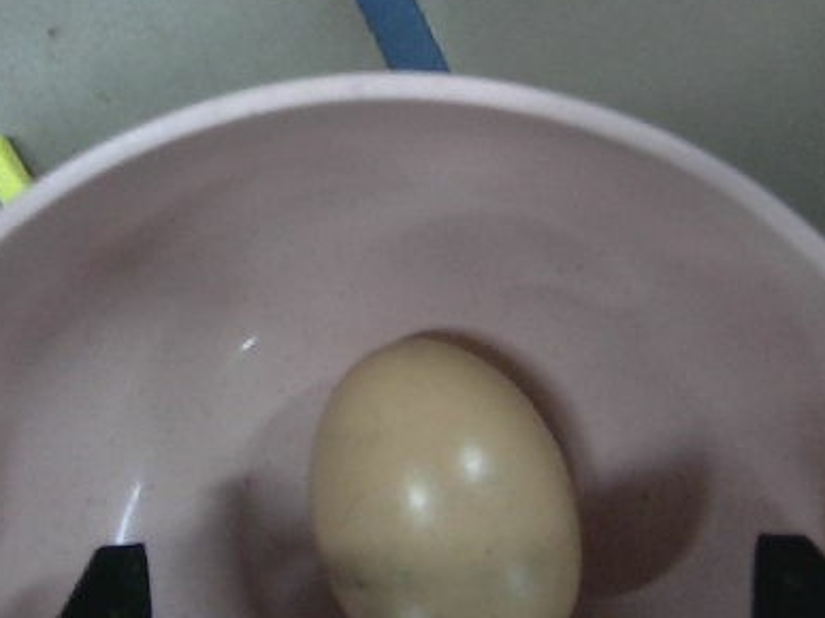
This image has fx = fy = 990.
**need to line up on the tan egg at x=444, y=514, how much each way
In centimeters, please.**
Needs 0.1 centimeters left and 1.1 centimeters up to point at the tan egg at x=444, y=514.

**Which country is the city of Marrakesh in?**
Marrakesh is in Morocco.

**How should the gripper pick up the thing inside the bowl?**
Close on its sides slowly and gently, since it is smooth and could slip or crack.

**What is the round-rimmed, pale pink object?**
A bowl

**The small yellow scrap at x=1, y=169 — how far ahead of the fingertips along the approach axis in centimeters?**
2.9 centimeters.

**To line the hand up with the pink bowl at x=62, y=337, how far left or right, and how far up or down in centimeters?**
You'd go 6.0 centimeters left and 3.8 centimeters up.

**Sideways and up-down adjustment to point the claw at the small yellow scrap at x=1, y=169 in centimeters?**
8.0 centimeters left and 6.3 centimeters up to line up with the small yellow scrap at x=1, y=169.

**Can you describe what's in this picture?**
A smooth tan egg rests in a pale pink bowl on a grey surface, with a blue strip and a bit of something yellow behind the bowl and dark gripper tips at the bottom edge.

